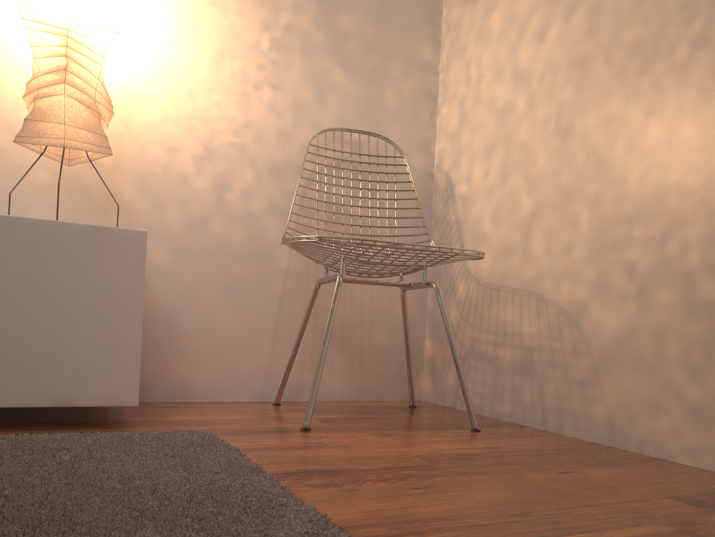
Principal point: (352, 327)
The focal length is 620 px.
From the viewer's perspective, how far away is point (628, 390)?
1440mm

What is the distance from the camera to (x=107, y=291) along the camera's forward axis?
1.33 meters

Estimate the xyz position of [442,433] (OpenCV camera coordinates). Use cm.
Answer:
(22, 26, 154)

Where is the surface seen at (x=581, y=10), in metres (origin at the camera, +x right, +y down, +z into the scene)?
(0.60, -0.84, 1.63)

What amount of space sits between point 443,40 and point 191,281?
1.26 metres

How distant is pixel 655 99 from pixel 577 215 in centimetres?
32

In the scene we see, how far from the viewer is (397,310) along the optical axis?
2.18 metres

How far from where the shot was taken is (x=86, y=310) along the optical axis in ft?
4.33

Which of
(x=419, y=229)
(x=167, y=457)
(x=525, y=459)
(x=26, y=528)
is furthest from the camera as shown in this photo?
(x=419, y=229)

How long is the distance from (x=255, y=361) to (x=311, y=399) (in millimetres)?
516

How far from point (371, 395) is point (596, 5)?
4.34ft

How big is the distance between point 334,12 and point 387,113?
0.37 metres

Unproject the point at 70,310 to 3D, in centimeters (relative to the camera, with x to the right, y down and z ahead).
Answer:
(-60, -4, 131)

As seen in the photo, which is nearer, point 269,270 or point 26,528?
point 26,528

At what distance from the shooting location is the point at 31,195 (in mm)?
1668

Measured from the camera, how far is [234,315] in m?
1.92

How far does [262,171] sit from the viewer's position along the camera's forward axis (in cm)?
195

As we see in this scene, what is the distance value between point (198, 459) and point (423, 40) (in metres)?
1.78

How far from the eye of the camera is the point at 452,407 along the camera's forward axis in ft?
6.78

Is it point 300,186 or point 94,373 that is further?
point 300,186

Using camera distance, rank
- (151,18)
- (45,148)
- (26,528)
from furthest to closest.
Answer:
(151,18)
(45,148)
(26,528)

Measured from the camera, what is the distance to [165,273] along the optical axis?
1826mm
